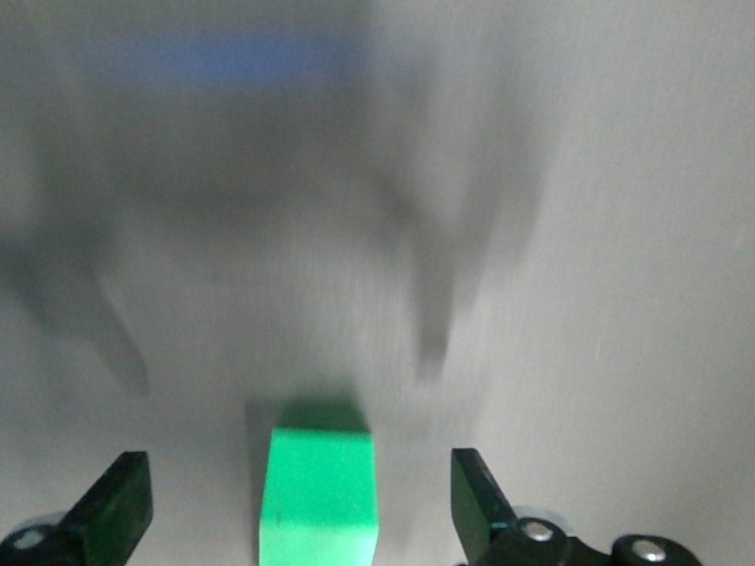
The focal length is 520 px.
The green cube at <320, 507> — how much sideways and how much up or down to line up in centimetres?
right: 0.6 cm, then down: 0.3 cm
